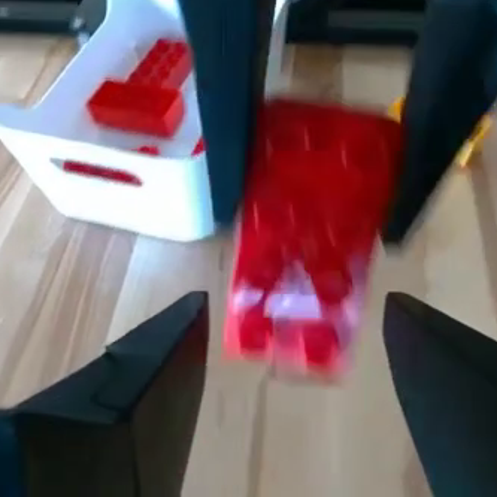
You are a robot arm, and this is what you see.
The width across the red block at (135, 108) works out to 1.4 in.
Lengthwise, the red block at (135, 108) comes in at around 2.6 in.
